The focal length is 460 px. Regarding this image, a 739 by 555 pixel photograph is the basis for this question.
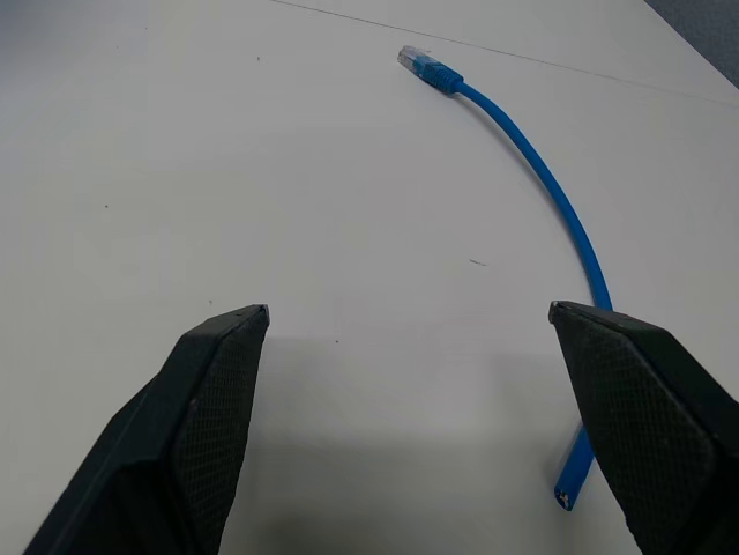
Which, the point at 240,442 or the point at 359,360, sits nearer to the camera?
the point at 240,442

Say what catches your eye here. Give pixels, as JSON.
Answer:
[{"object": "blue cable", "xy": [543, 174]}]

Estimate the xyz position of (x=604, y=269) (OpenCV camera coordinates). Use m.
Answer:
(0.084, -0.003, 0.159)

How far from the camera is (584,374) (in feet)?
0.287

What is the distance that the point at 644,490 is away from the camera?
0.068 metres

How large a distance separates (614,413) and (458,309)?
6.6 cm

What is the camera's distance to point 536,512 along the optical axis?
0.355ft

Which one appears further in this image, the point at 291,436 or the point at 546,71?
the point at 546,71

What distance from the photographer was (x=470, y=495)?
108 millimetres

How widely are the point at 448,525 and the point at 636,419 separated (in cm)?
5.3

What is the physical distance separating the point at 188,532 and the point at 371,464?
53mm

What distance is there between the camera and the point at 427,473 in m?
0.109

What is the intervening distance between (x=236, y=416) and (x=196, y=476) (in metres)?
0.016

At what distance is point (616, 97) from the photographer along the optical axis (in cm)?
26.5

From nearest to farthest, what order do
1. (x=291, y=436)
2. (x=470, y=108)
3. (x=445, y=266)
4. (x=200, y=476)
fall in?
1. (x=200, y=476)
2. (x=291, y=436)
3. (x=445, y=266)
4. (x=470, y=108)

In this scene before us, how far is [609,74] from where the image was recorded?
28.7cm

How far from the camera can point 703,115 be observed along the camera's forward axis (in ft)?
0.915

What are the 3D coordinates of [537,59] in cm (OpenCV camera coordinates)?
(10.4, -13.1, 27.2)
